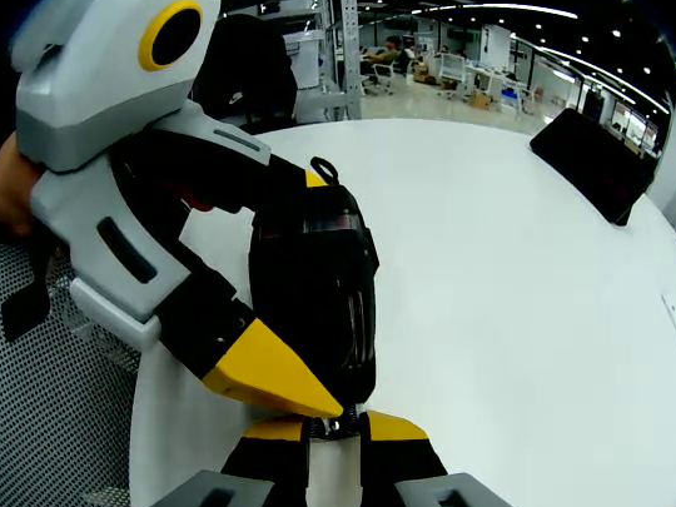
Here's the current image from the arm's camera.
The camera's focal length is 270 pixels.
<question>How far is the spot at pixel column 180, row 367 from where the picture was taken? Reply in plain English.</question>
<answer>Maybe 142 millimetres.</answer>
<question>How far is the tape measure near column 314, row 278 from where the picture was taken? Reply in plain English.</question>
<answer>Maybe 102 millimetres.</answer>
<question>How far is the spot at pixel column 210, row 244 from where the picture was taken? Reply in plain English.</question>
<answer>Maybe 234 millimetres.</answer>
